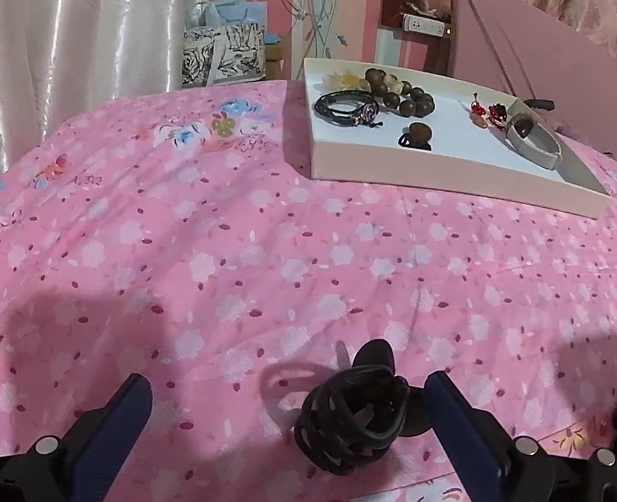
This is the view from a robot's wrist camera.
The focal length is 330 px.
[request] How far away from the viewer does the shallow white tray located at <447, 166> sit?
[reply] approximately 23.6 centimeters
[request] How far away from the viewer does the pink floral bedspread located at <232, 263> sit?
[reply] approximately 18.4 centimeters
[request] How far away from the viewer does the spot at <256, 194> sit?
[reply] approximately 22.7 centimeters
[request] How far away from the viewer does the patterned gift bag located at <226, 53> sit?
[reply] approximately 63.1 centimeters
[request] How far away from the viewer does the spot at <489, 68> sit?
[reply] approximately 89.8 centimeters
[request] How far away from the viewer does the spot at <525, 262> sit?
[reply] approximately 20.8 centimeters
